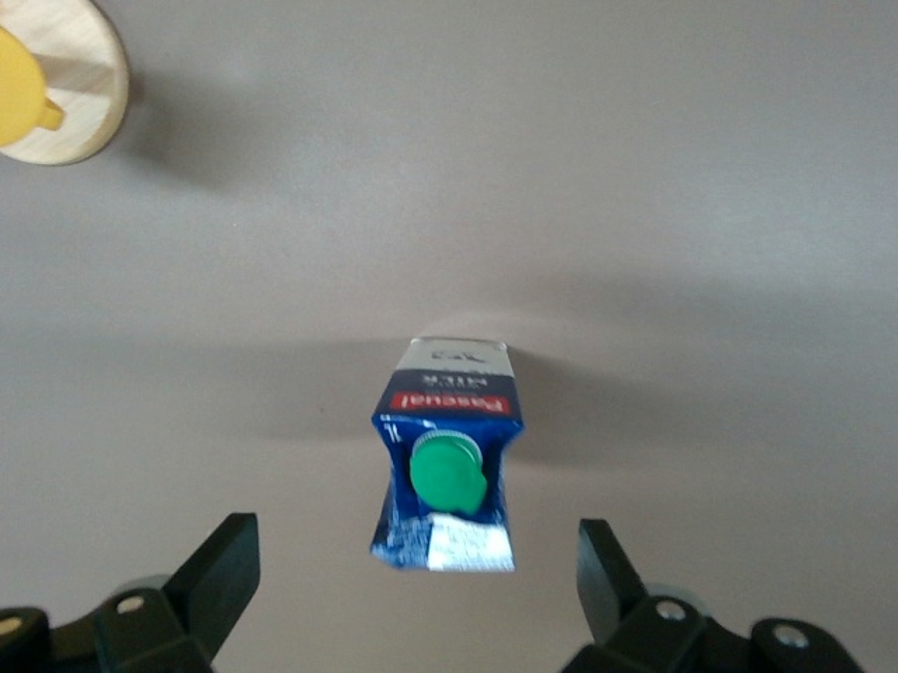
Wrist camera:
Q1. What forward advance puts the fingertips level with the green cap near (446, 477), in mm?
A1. 72 millimeters

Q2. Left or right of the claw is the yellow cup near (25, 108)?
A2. left

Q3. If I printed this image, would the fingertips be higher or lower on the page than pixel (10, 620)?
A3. higher

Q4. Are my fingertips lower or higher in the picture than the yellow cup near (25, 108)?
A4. lower

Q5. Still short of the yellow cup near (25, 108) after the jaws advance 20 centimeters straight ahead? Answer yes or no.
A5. no

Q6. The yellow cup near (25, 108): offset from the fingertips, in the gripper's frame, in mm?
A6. 218 millimeters left, 175 millimeters up, 139 millimeters forward

